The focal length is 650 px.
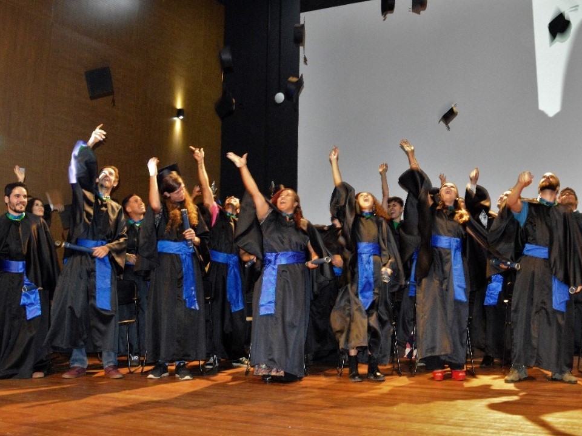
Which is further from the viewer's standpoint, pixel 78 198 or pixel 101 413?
pixel 78 198

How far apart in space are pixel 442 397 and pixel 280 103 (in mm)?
5937

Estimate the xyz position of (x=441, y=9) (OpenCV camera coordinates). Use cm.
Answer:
(192, -267, 815)

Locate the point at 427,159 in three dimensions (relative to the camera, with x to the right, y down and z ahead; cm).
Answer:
(171, -73, 801)

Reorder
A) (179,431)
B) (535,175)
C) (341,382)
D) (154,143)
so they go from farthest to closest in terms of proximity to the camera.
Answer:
(154,143)
(535,175)
(341,382)
(179,431)

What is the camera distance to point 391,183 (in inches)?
320

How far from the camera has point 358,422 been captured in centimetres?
332

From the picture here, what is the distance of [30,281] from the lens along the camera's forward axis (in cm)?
519

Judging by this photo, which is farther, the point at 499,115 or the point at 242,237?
the point at 499,115

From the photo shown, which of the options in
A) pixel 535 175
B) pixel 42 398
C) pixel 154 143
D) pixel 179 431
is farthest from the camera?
pixel 154 143

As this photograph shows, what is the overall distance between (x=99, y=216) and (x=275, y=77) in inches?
190

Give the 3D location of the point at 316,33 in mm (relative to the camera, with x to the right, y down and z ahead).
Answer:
(350, -2558, 8917)

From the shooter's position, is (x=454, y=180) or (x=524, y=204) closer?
(x=524, y=204)

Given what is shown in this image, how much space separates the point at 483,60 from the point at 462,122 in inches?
31.1

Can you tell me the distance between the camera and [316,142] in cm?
874

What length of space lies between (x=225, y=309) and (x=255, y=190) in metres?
1.38

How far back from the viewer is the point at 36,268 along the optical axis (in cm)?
524

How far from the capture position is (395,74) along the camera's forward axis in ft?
27.2

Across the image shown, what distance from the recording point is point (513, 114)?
7.62 m

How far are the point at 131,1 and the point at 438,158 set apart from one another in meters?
4.64

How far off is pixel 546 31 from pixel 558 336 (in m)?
4.24

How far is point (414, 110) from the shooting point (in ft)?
26.7

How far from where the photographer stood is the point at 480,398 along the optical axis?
410 centimetres
